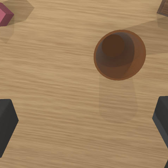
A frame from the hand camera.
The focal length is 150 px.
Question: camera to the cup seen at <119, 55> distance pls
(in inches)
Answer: It's 11.5 in away.

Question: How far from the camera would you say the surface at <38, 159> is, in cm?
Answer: Somewhere near 43.5 cm.

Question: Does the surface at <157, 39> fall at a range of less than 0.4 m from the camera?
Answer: Yes.

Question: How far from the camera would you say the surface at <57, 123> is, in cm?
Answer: About 37.8 cm from the camera.

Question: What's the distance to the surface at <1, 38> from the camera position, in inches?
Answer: Roughly 12.0 in.

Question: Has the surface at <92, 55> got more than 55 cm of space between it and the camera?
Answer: No.

